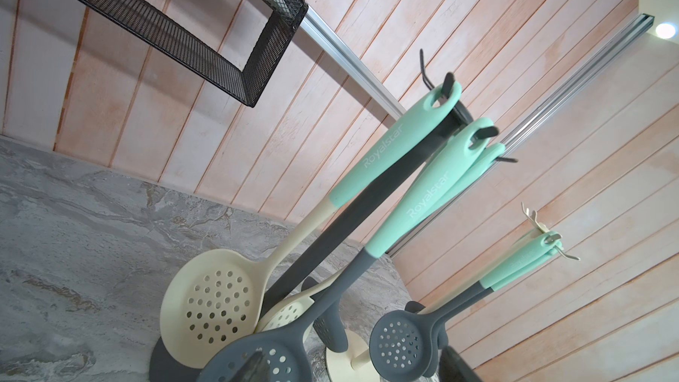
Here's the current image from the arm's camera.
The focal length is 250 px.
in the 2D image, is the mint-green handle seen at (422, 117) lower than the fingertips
No.

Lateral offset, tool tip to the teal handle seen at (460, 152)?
Right 2.5 in.

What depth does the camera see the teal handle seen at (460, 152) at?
Around 6.0 in.

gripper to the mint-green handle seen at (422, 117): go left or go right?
Right.

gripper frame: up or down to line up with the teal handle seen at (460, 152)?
Up.

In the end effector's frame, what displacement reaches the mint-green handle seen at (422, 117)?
Right 1.6 in, then up 2.7 in, then forward 3.9 in.

